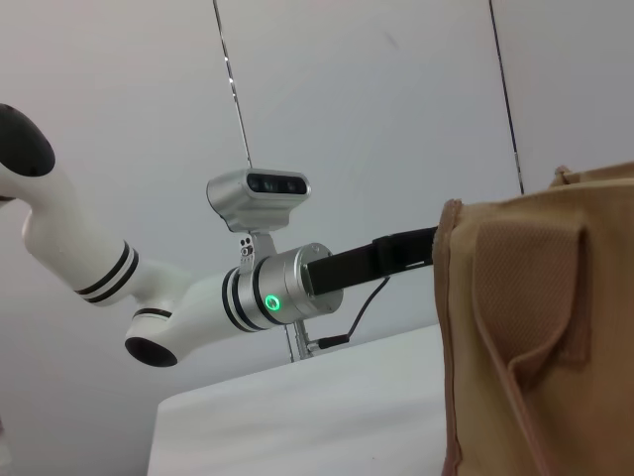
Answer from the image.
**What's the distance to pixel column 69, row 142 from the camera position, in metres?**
~0.783 metres.

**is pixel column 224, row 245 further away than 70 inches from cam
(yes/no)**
No.

